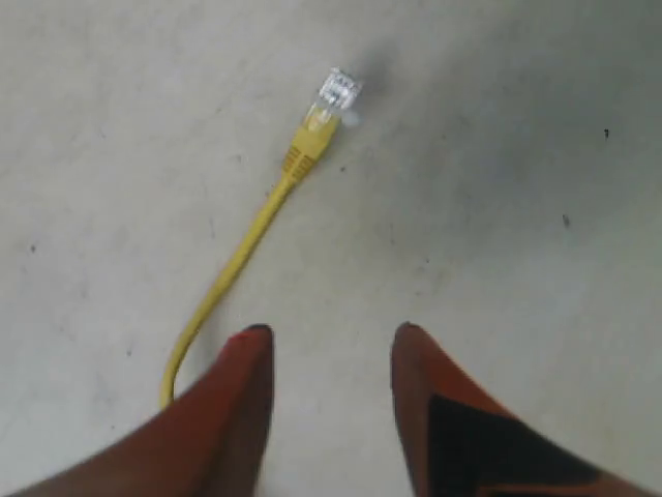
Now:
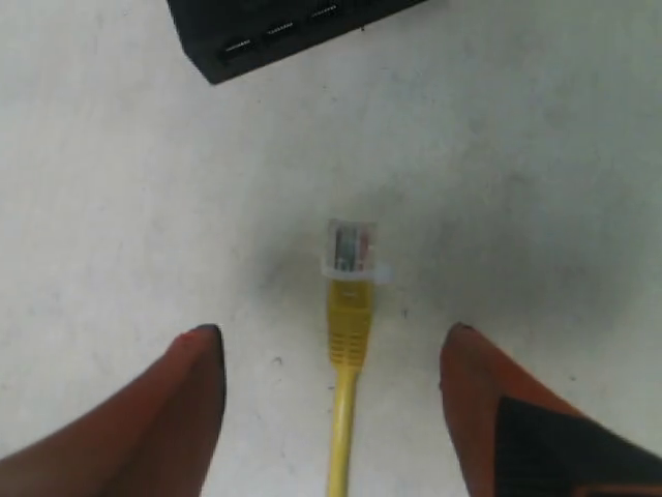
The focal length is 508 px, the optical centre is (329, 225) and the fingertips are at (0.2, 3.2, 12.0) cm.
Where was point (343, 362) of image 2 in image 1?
[289, 172]
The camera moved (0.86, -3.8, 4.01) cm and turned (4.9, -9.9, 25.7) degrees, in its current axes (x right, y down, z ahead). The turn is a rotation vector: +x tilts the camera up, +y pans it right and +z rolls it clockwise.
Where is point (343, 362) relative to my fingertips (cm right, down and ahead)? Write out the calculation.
Same point in image 1: (289, 172)
Lens distortion: small
Corrected for the turn = (289, 172) rotated by (-4.9, 9.9, -25.7) degrees = (365, 217)
Shift in y = 217 - 362 = -145 px
Pixels from centre = 217 - 225 = -8 px
Depth = (focal length * move down - pixels from centre * move ahead) / shift = (508 * (-3.8) - (-8) * 4.01) / (-145) = (-1930.4 - (-32.08)) / (-145) = -1898.32 / (-145) = 13.1 cm
Right of the camera = (x - centre x) * depth / focal length = (343 - 329) * 13.1 / 508 = 0.4 cm
Down from the camera = (y - centre y) * depth / focal length = (362 - 225) * 13.1 / 508 = 3.5 cm
Offset = (right, down, depth) - fingertips = (0.4, 3.5, 13.1) - (0.2, 3.2, 12.0) = (0.2, 0.3, 1.1) cm
Would the fingertips close on that exact spot? maybe
